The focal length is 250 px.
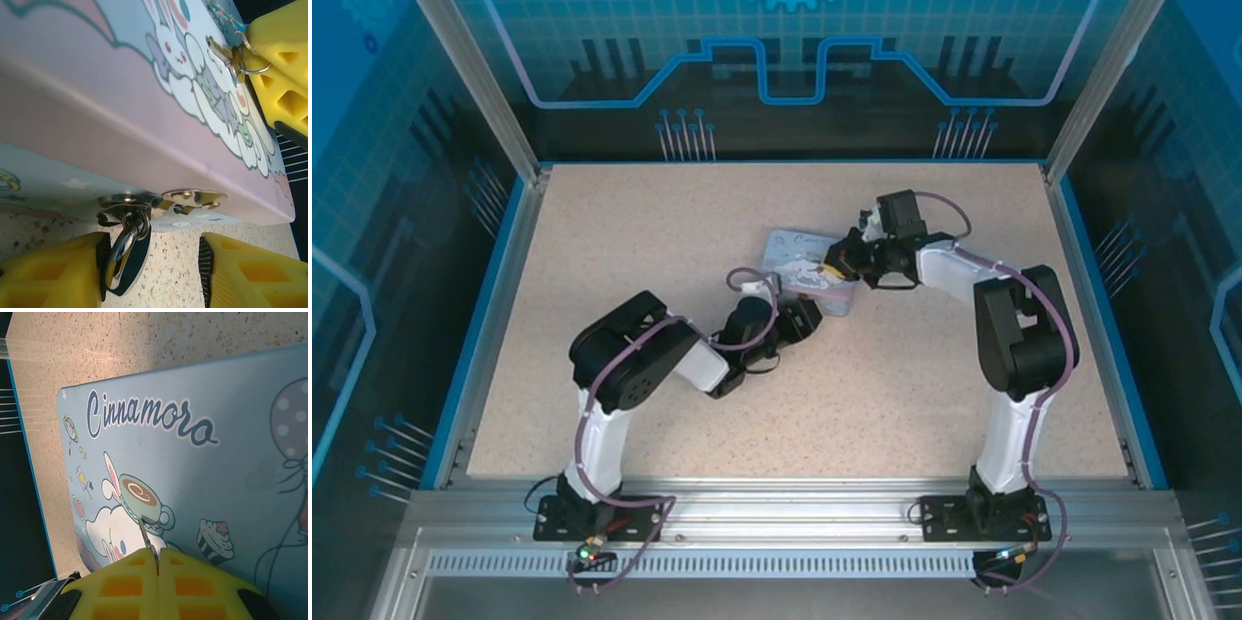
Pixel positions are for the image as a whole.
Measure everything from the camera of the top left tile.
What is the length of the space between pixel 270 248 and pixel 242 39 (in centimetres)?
32.8

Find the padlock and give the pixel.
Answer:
(126, 254)

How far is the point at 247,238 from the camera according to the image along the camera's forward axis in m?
0.281

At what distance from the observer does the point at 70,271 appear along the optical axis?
64 mm

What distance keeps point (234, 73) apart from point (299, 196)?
0.579 meters

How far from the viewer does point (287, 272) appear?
0.063 m

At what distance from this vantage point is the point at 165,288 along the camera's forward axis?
0.143 metres

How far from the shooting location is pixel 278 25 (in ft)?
0.297

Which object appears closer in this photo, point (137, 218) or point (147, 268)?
point (137, 218)

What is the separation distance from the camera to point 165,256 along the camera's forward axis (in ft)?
0.494

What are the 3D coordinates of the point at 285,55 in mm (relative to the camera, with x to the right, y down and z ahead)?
(47, -36, 90)

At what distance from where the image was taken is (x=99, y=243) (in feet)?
0.260

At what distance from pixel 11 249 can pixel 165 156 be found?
72 mm

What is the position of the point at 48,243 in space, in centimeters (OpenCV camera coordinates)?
(-4.0, 3.4, 9.4)

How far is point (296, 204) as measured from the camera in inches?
22.55

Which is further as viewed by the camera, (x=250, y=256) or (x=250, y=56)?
(x=250, y=56)

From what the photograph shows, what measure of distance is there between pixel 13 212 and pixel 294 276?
87 mm

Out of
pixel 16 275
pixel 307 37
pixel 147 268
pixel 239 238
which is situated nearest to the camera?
pixel 16 275

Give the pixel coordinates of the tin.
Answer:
[73, 96]
